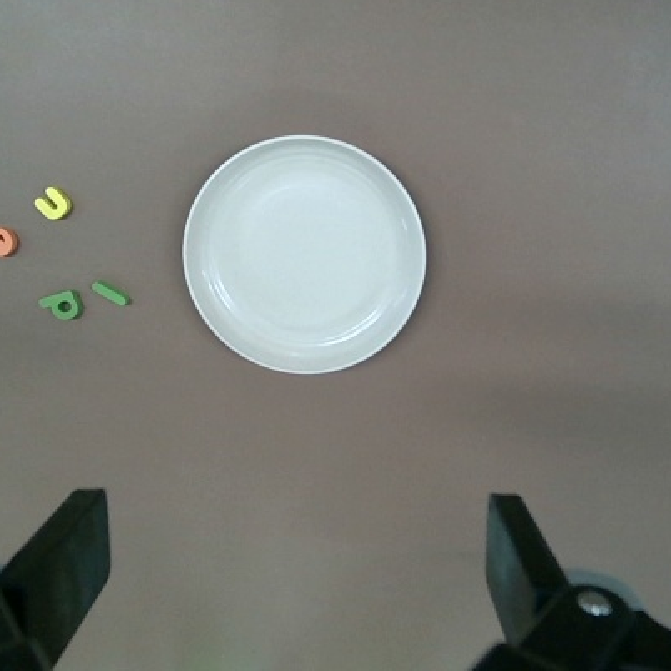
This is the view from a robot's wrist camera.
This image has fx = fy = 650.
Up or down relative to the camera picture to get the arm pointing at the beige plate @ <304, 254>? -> Up
